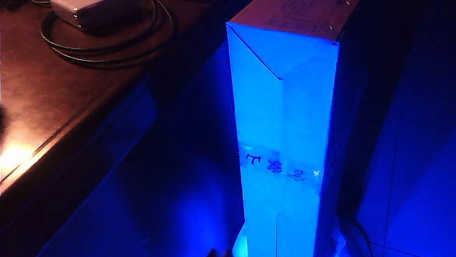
(1) Could the gripper sweep through the whole left half of the photo and hit the small white block at 96,2?
Solution: yes
(2) Which thirds line would the small white block at 96,2 have to cross the centre of the frame to reach: right or left?
Solution: right
